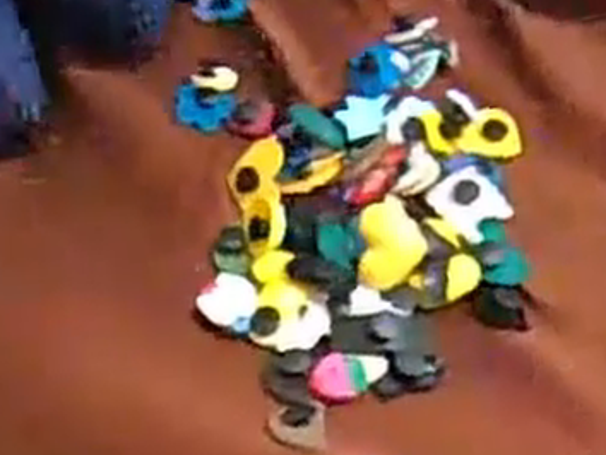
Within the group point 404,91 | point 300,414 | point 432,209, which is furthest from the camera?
point 404,91

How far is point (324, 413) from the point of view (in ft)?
1.631

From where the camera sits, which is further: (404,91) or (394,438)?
(404,91)

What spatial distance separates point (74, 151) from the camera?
588 millimetres

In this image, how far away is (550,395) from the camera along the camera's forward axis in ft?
1.676

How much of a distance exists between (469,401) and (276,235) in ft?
0.330

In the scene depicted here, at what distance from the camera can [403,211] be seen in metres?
0.539

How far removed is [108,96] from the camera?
1.971 ft

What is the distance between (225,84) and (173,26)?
5.2 centimetres

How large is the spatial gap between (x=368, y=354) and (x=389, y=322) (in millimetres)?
17

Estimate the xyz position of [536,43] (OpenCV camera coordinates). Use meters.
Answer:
(0.111, -0.088, 0.629)

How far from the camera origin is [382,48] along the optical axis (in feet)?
2.003

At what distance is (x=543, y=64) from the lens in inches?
24.47

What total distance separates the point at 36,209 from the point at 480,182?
0.186 meters

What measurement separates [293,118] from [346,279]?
85 millimetres

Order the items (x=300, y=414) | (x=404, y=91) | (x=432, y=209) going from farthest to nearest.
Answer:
1. (x=404, y=91)
2. (x=432, y=209)
3. (x=300, y=414)

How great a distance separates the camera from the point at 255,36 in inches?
24.81

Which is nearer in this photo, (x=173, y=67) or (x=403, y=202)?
(x=403, y=202)

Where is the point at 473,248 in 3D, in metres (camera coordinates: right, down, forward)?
(0.069, 0.009, 0.538)

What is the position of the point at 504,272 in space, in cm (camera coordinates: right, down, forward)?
(8.1, 1.8, 53.7)

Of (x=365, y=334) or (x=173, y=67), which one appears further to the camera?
(x=173, y=67)

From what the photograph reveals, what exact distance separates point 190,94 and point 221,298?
11.3 cm

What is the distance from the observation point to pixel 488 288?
0.534 meters
